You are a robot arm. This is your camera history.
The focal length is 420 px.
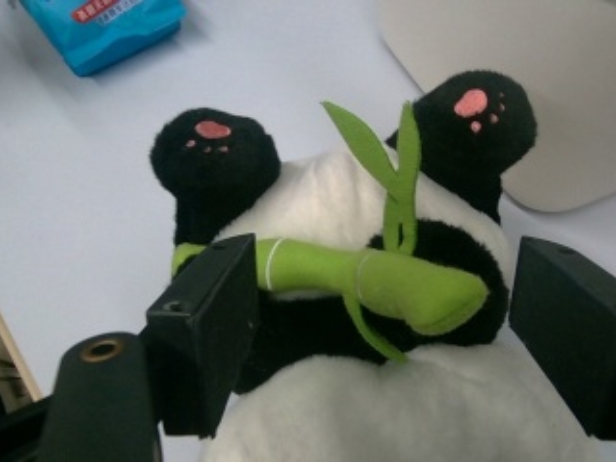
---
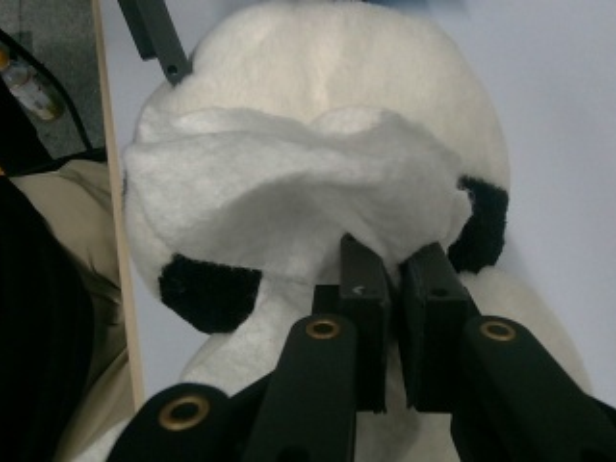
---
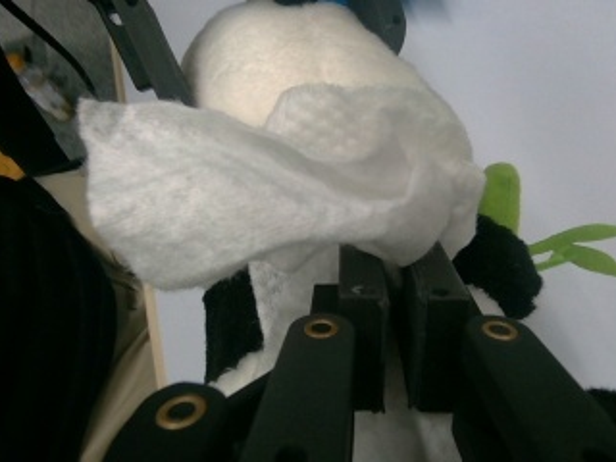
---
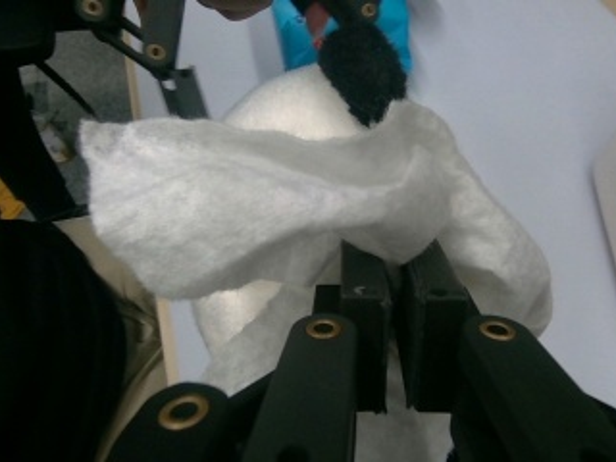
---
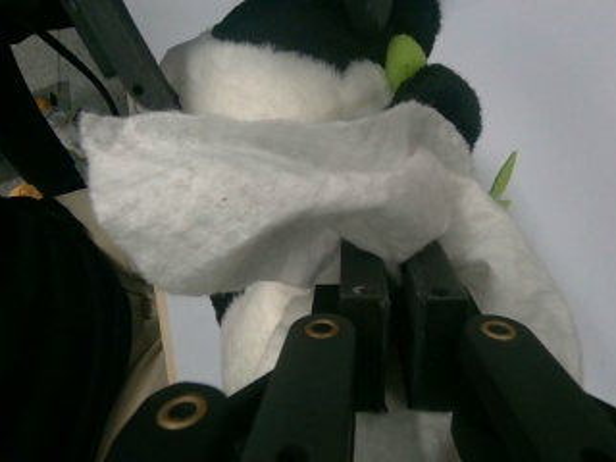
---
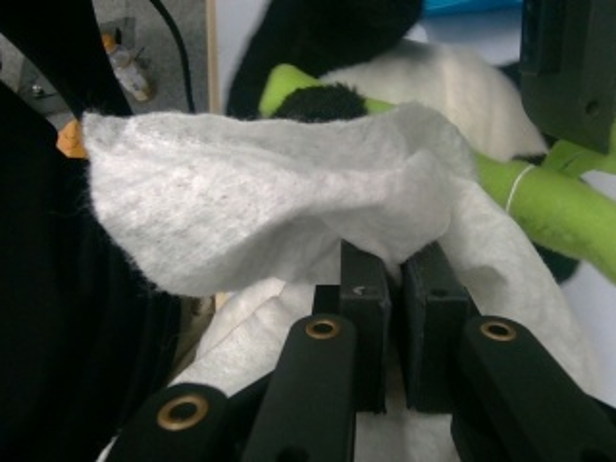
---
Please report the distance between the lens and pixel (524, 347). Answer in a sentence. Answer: Seen from the camera, pixel (524, 347) lies at a depth of 6.0 cm.
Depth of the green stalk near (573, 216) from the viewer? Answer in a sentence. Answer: The green stalk near (573, 216) has a depth from the camera of 10.3 cm.
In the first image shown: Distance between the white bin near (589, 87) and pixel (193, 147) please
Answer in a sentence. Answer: The distance separating the white bin near (589, 87) and pixel (193, 147) is roughly 16.9 cm.
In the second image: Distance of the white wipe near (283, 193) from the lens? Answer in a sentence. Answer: By my estimate, the white wipe near (283, 193) is 8.7 cm from the camera.
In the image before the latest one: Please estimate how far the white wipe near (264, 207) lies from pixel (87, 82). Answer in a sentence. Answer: The actual distance between the white wipe near (264, 207) and pixel (87, 82) is close to 155.1 cm.
